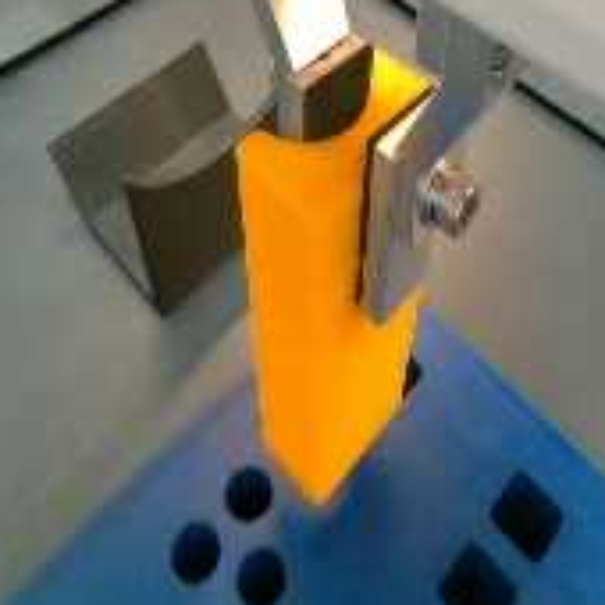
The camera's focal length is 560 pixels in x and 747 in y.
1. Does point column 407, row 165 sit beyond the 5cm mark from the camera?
Yes
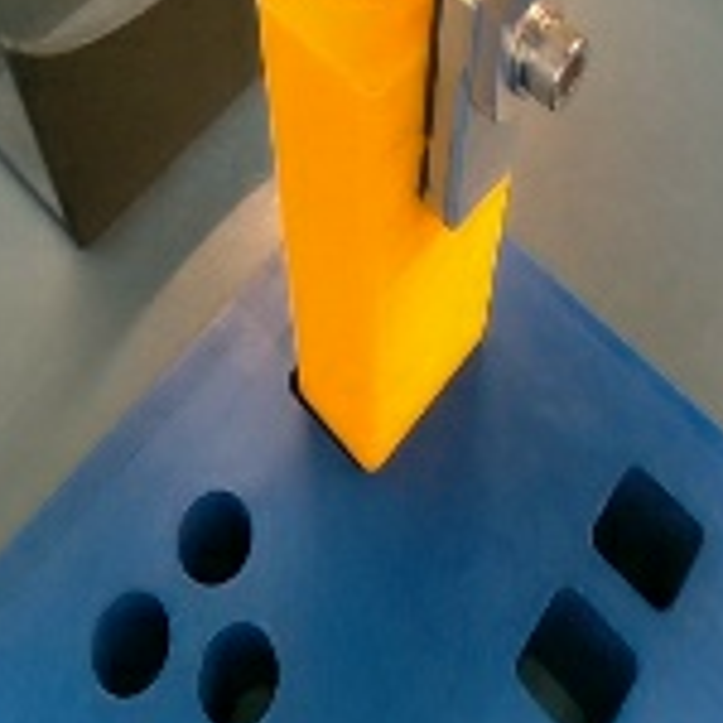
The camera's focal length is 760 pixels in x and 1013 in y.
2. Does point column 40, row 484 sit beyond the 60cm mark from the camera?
No
